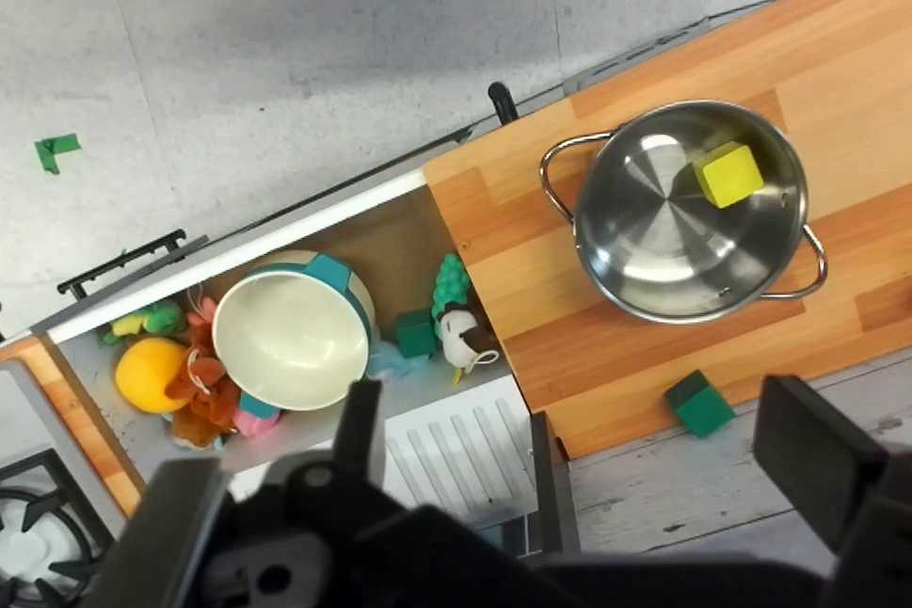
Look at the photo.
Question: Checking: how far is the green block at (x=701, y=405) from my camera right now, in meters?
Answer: Maybe 0.495 m.

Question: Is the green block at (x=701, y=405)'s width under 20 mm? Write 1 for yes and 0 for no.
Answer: 0

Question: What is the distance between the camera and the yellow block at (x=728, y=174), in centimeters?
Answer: 42.9 cm, roughly.

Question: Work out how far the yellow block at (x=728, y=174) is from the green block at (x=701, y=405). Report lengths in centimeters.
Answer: Roughly 16.4 cm in a straight line.

